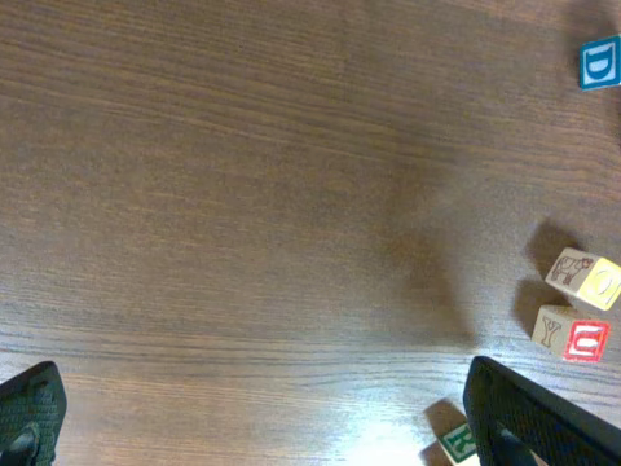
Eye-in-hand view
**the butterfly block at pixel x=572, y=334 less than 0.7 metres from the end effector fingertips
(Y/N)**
Y.

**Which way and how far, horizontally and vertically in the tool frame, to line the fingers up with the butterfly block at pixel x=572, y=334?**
0.215 metres to the right and 0.121 metres down.

